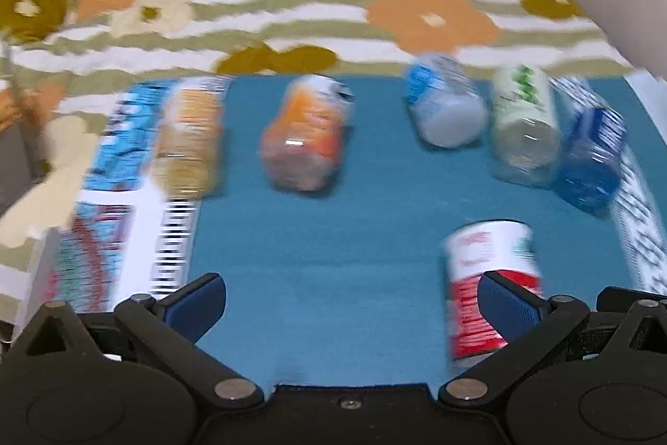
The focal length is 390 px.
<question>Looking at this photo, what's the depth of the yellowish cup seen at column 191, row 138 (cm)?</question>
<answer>Maybe 29.4 centimeters.</answer>
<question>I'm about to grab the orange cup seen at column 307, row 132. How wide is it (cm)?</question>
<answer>About 6.1 centimeters across.</answer>
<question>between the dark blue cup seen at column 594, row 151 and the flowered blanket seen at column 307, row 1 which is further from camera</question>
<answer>The flowered blanket.</answer>
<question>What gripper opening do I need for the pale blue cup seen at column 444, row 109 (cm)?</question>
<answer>The pale blue cup seen at column 444, row 109: about 6.3 centimeters.</answer>
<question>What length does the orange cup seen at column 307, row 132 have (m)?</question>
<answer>About 0.097 meters.</answer>
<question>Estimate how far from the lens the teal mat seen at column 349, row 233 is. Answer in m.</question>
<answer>It's 0.306 meters away.</answer>
